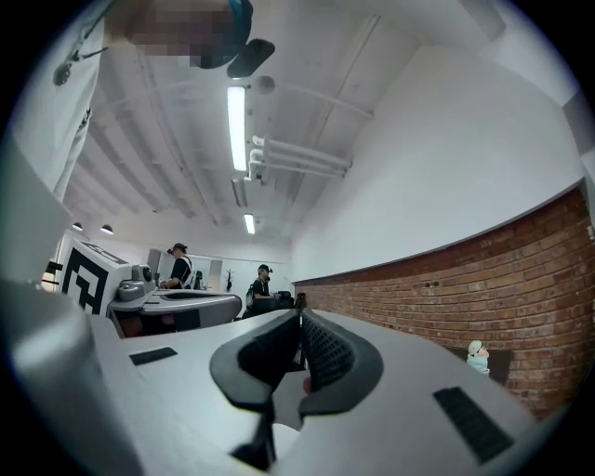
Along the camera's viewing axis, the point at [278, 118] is 67.3 inches out.
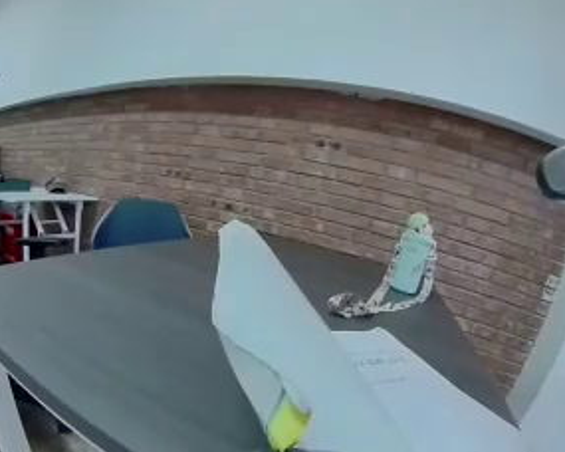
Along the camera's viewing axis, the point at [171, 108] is 70.4 inches out.
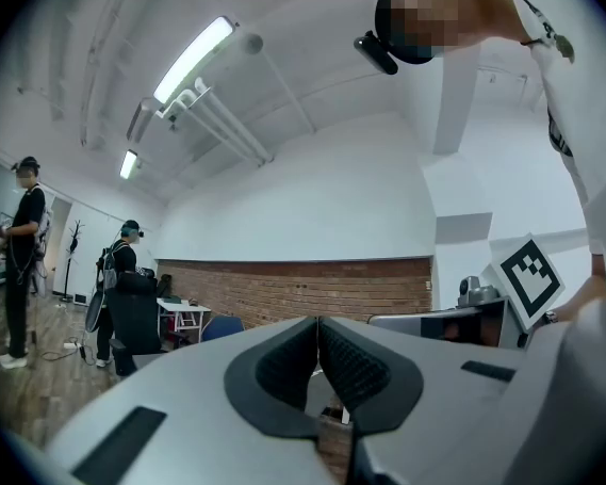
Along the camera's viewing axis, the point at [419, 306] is 44.5 inches out.
